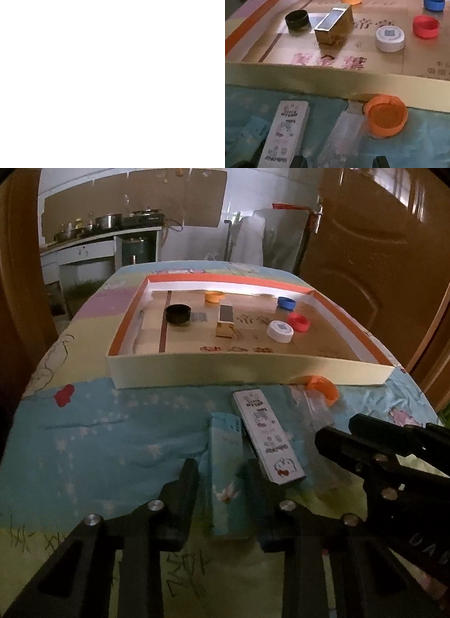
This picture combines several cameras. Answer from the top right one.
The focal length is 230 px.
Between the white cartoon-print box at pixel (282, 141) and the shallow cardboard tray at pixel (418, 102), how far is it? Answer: 0.104 m
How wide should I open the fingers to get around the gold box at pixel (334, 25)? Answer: 0.034 m
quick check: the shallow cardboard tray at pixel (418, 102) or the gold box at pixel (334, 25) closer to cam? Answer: the shallow cardboard tray
